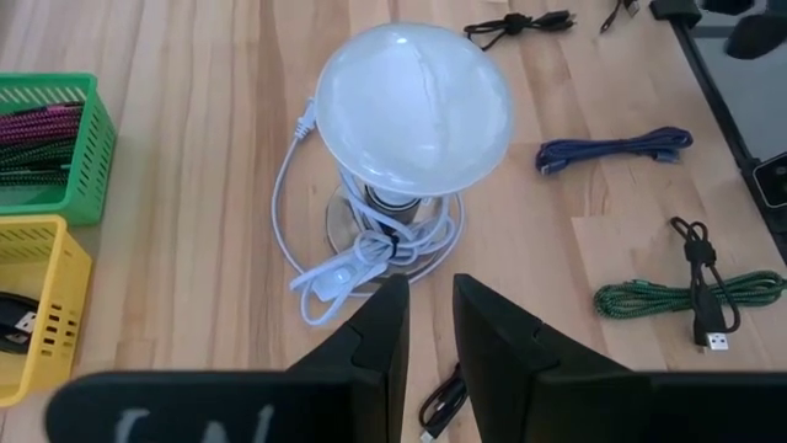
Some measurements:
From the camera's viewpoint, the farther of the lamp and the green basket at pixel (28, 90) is the green basket.
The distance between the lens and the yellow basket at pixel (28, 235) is 26.5 cm.
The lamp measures 16.8 cm across.
